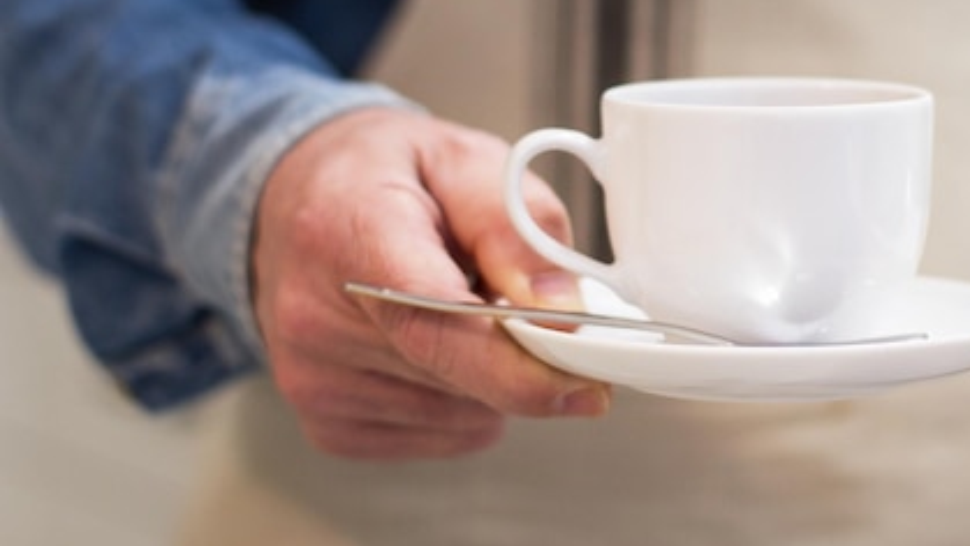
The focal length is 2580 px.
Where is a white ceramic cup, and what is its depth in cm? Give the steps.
Location: (751, 202)
Edges: (505, 197), (927, 202)
Span in the image = √((927 - 505)² + (202 - 197)²) = 422 px
True span ≈ 11.0 cm
Depth = focal length · true span / span in the image = 2580 · 11.0 / 422 = 67.3 cm
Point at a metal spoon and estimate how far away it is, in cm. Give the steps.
Location: (593, 320)
Edges: (343, 288), (922, 338)
Span in the image = √((922 - 343)² + (338 - 288)²) = 581 px
True span ≈ 14.5 cm
Depth = focal length · true span / span in the image = 2580 · 14.5 / 581 = 64.4 cm
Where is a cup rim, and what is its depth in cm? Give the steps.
Location: (765, 93)
Edges: (605, 93), (929, 93)
Span in the image = 929 - 605 = 324 px
True span ≈ 8.9 cm
Depth = focal length · true span / span in the image = 2580 · 8.9 / 324 = 70.9 cm
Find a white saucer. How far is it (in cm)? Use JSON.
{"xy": [792, 366], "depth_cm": 62.1}
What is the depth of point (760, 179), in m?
0.658
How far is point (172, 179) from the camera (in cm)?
78.1
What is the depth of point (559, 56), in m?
0.887
